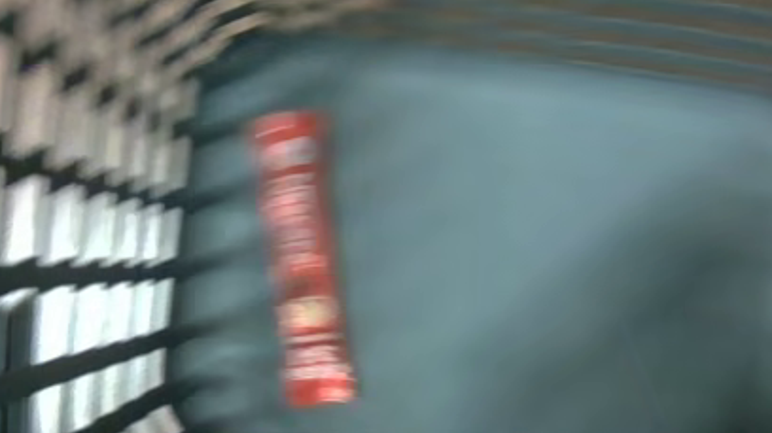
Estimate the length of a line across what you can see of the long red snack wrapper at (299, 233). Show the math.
Real span ≈ 15.7 cm
Opposite edges: (285, 112), (320, 403)
Span in pixels = √((320 − 285)² + (403 − 112)²) = 293 px
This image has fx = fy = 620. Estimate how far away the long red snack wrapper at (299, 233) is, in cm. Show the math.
Distance from the camera = focal length × real span / span in pixels = 620 × 15.7 / 293 = 33.2 cm
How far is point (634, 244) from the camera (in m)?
0.346
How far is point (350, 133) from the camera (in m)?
0.336
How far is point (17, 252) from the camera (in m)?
0.196
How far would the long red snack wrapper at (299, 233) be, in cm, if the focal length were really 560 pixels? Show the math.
Distance from the camera = focal length × real span / span in pixels = 560 × 15.7 / 293 = 30.0 cm
